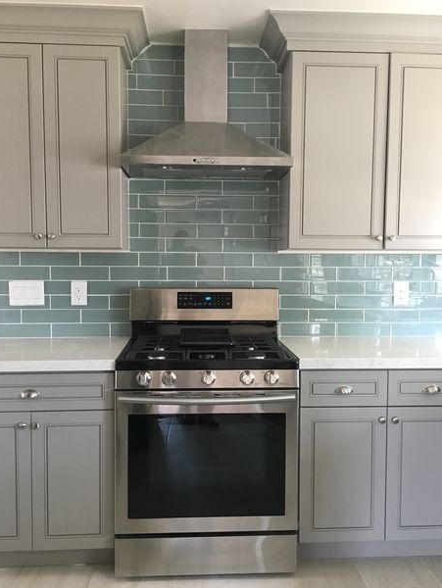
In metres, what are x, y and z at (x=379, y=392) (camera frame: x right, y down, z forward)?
(0.68, 0.42, 2.20)

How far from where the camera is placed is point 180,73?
264 cm

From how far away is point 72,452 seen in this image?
2.15 metres

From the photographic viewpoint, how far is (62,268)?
2.67 metres

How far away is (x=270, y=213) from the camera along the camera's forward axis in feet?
8.87

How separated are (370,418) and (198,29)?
1.97 m

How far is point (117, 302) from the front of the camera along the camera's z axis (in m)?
2.69

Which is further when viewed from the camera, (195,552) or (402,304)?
(402,304)

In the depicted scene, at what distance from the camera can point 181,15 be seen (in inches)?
91.5

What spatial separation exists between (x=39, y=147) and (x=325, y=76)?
1355 millimetres

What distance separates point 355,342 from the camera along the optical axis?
2.58 meters

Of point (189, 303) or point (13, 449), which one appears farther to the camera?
point (189, 303)

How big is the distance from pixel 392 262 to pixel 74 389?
176 cm

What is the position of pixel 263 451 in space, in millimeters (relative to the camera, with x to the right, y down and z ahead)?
(177, 662, 2155)

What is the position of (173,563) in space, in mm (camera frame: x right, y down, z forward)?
(-199, 1142, 2167)

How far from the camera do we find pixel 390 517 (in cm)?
224

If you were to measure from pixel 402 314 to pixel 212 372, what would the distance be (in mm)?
1244

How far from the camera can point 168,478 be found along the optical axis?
2144 mm

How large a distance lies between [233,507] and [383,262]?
1.48 meters

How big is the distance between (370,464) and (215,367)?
81 centimetres

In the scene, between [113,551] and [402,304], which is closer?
[113,551]
